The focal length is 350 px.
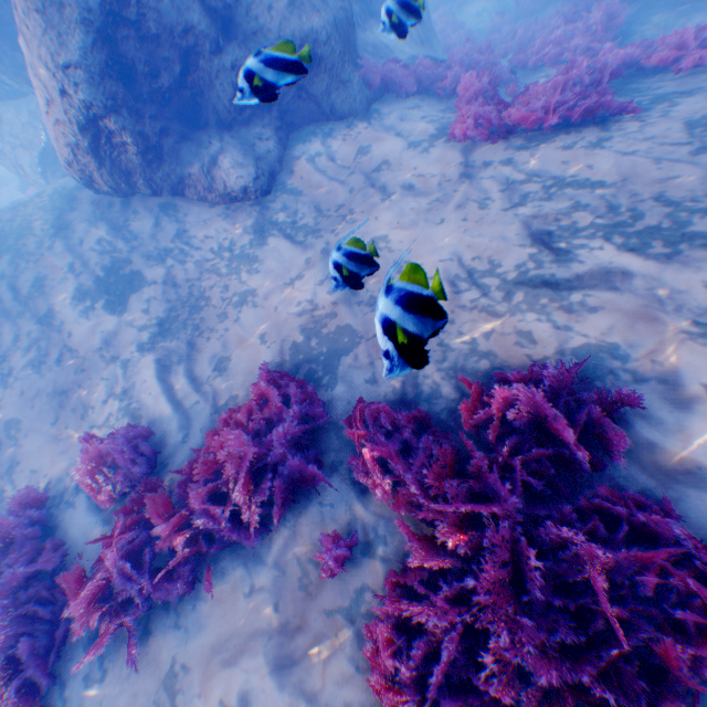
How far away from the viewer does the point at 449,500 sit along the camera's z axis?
2.84m

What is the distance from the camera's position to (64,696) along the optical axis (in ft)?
12.1

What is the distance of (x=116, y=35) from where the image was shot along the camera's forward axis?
6184 millimetres

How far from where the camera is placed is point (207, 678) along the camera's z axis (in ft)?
10.7

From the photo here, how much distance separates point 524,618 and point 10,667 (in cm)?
522

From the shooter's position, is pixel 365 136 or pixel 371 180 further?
pixel 365 136

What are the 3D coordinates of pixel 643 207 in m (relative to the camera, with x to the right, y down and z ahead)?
(3.42, -1.72, 4.16)

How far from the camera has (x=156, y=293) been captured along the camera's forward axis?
23.8 ft

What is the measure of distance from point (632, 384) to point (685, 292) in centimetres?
117

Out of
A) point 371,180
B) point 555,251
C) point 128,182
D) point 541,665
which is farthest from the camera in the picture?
point 128,182

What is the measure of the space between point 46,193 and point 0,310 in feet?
12.4

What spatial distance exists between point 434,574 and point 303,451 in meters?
1.82

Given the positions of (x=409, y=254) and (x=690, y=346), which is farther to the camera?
(x=409, y=254)

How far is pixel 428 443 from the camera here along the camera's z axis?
3283 millimetres

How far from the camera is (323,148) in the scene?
789 cm

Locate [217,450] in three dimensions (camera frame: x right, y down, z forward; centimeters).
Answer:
(-157, 111, 407)

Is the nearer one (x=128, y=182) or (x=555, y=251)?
(x=555, y=251)

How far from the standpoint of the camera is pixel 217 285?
6.93 m

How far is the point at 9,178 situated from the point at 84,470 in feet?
95.4

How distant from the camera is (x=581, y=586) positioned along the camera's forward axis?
237 cm

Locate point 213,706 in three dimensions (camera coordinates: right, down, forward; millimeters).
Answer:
(-1233, 3114, 3119)

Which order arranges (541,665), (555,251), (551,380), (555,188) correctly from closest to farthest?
(541,665), (551,380), (555,251), (555,188)

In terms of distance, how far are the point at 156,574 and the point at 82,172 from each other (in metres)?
8.10
